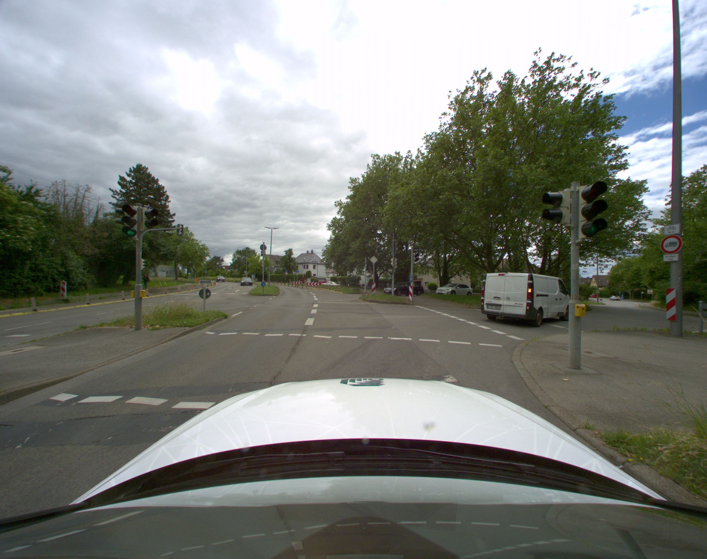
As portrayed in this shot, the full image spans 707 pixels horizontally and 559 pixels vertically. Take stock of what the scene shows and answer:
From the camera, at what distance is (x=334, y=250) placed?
4243 centimetres

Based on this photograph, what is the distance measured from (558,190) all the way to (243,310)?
12.9 meters

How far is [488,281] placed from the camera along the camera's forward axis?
1026 centimetres

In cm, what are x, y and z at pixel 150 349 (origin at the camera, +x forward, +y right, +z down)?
(599, -470, 160)

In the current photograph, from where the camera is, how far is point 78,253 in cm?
2243

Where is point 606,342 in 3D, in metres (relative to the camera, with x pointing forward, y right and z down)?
(6.71, 6.30, 1.61)

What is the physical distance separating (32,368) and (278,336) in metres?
4.23

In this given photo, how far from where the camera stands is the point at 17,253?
51.5 ft

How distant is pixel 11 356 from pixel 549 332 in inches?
536

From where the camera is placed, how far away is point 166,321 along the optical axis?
26.4 ft

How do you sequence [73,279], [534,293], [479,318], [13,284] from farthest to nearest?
[73,279] → [13,284] → [479,318] → [534,293]

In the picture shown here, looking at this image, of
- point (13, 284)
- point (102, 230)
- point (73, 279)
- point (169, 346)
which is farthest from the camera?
point (102, 230)

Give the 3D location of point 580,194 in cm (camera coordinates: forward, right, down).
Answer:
(429, 361, -133)

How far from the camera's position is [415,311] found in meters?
12.5

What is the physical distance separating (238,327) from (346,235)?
112 ft

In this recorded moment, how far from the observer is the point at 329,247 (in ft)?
143

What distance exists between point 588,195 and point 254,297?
21069 millimetres

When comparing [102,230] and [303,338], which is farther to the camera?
[102,230]

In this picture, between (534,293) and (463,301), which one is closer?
(534,293)

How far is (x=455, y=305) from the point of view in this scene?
1633 cm

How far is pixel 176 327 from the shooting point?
7845mm

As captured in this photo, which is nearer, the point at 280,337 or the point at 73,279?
the point at 280,337

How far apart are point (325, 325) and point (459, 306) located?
1028 cm
